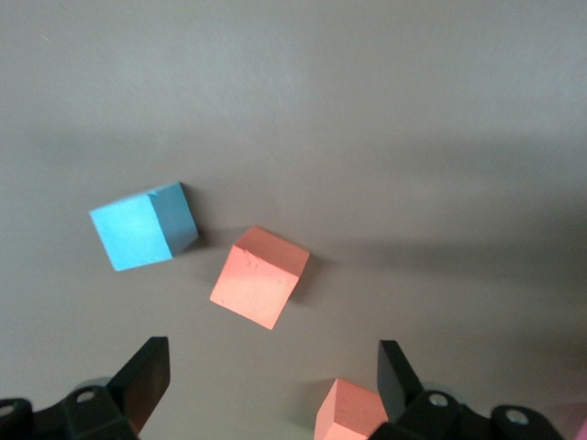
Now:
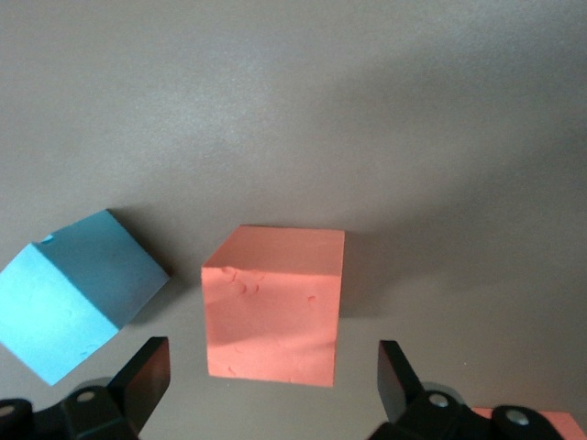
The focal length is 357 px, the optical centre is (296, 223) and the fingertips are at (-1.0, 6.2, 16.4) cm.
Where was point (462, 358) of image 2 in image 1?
[344, 348]
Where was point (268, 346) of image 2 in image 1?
[247, 297]
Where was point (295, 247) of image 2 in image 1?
[281, 252]
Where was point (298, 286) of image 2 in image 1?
[276, 273]
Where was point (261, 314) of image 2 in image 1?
[252, 279]
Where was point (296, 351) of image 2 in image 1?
[261, 305]
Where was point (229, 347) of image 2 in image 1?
[227, 289]
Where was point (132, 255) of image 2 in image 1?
[185, 215]
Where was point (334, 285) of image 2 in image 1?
[293, 280]
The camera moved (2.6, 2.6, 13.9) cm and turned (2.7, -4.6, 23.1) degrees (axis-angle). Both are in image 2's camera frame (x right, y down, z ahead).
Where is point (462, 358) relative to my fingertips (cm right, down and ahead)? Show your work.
Match in image 1: (344, 348)
Lens distortion: small
Corrected for the turn = (344, 348) rotated by (-2.7, 4.6, -23.1) degrees = (424, 333)
Disparity in x = 424 - 462 = -38 px
Pixels from centre = 424 - 296 = 128 px
Depth = (focal length * move right - pixels from centre * move ahead) / disparity = (357 * 2.6 - 128 * 13.9) / (-38) = (928.2 - 1779.2) / (-38) = -851 / (-38) = 22.4 cm
Right of the camera: about 10.6 cm
Down from the camera: about 8.6 cm
From the fingertips = (right, down, depth) - fingertips = (10.6, 8.6, 22.4) - (-1.0, 6.2, 16.4) = (11.6, 2.4, 6.0) cm
Is that point where the fingertips would close? no
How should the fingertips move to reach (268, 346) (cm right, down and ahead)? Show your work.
Match in image 1: (247, 297)
Lens distortion: small
Corrected for the turn = (247, 297) rotated by (-2.7, 4.6, -23.1) degrees = (311, 322)
Disparity in x = 311 - 268 = 43 px
Pixels from centre = 311 - 296 = 15 px
Depth = (focal length * move right - pixels from centre * move ahead) / disparity = (357 * 2.6 - 15 * 13.9) / 43 = (928.2 - 208.5) / 43 = 719.7 / 43 = 16.7 cm
Right of the camera = (x - centre x) * depth / focal length = (268 - 296) * 16.7 / 357 = -1.3 cm
Down from the camera = (y - centre y) * depth / focal length = (346 - 223) * 16.7 / 357 = 5.8 cm
From the fingertips = (right, down, depth) - fingertips = (-1.3, 5.8, 16.7) - (-1.0, 6.2, 16.4) = (-0.3, -0.4, 0.3) cm
Is that point where the fingertips would close? yes
